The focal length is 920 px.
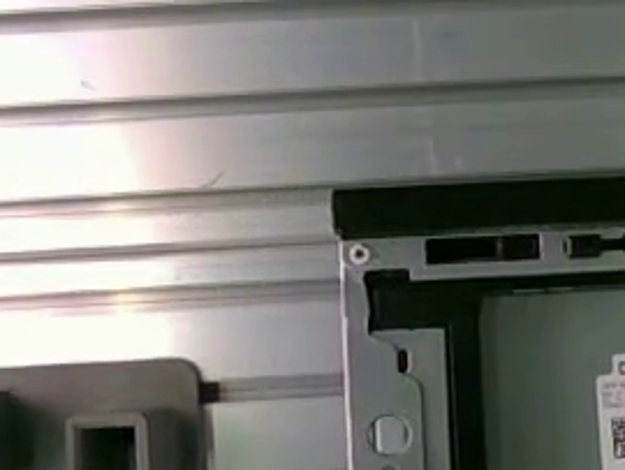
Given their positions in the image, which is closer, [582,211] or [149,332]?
[582,211]

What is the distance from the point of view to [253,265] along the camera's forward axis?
386 mm

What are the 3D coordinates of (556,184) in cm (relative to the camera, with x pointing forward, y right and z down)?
(21.0, 5.7, -1.2)

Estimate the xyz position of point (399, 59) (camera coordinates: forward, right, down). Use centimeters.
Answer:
(39.1, 3.7, -7.3)

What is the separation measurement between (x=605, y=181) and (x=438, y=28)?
0.197m

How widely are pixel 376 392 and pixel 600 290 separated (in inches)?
2.38

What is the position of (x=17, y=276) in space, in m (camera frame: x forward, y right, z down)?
(0.396, -0.121, 0.018)

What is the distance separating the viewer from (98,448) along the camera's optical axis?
0.349 m

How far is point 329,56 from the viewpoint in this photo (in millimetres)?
394

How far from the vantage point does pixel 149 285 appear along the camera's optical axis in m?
0.390

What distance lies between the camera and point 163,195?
394 millimetres

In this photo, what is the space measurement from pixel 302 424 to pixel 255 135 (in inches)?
4.79

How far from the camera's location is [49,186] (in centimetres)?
40.0

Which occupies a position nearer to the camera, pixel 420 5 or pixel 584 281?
pixel 584 281

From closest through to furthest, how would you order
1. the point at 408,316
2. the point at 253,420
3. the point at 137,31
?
the point at 408,316, the point at 253,420, the point at 137,31

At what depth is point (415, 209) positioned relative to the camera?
0.212m

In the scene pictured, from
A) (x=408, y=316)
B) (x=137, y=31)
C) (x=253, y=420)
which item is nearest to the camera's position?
(x=408, y=316)

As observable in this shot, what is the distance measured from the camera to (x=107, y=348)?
388mm

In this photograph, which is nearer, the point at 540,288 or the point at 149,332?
the point at 540,288

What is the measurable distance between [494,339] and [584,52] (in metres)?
0.209

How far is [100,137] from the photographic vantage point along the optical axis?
0.400 metres

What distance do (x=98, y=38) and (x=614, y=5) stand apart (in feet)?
0.713

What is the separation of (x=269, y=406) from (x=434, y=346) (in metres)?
0.183
